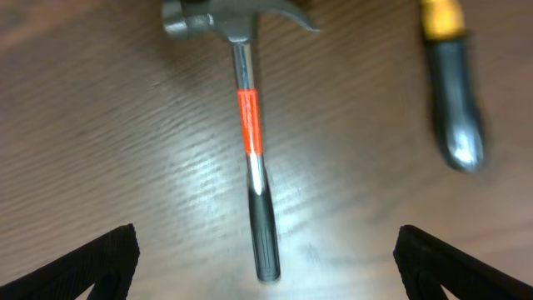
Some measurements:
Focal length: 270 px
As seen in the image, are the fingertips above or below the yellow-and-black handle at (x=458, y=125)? In the image, the fingertips are below the yellow-and-black handle at (x=458, y=125).
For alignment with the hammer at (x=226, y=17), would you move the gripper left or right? Confirmed: left.
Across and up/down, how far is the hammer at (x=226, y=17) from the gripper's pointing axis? It's 2 centimetres to the left and 7 centimetres up in the gripper's frame.
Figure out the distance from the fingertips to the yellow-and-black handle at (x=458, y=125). I estimate 12 centimetres.
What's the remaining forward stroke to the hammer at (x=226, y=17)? Approximately 5 centimetres.
